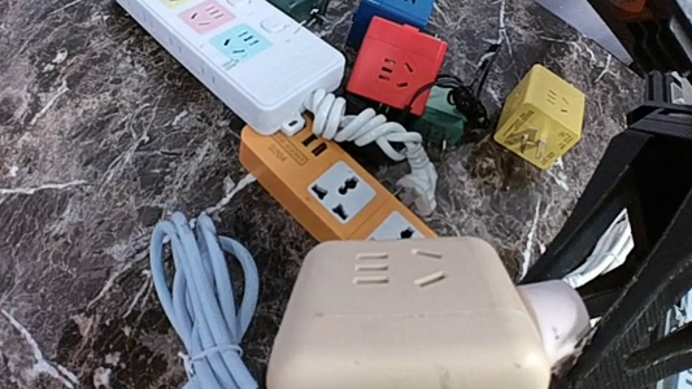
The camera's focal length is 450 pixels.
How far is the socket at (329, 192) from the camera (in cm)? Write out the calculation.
Real size ≈ 5.5 cm
Edges: (301, 224), (356, 163)
Apparent size = √((356 − 301)² + (224 − 163)²) = 82 px
Depth = focal length × real size ÷ apparent size = 450 × 5.5 ÷ 82 = 30.2 cm
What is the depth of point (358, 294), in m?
0.092
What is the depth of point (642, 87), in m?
0.561
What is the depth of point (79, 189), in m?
0.248
